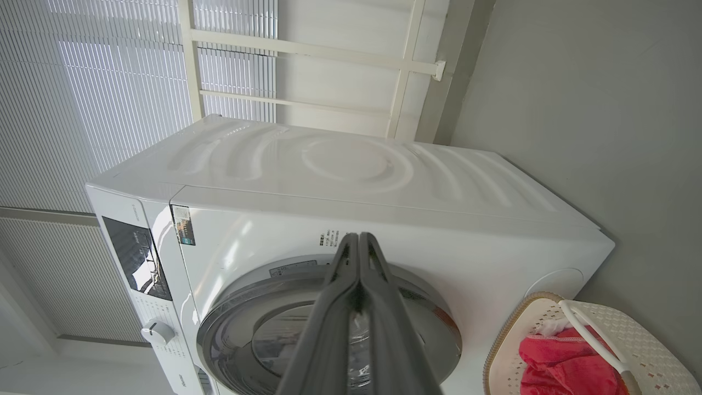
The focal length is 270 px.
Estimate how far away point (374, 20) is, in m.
0.989
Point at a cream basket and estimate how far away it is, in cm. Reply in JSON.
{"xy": [634, 349], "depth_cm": 30.8}
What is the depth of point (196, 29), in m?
0.935
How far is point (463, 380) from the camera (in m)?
0.578
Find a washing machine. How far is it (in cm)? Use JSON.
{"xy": [230, 207], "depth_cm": 36.8}
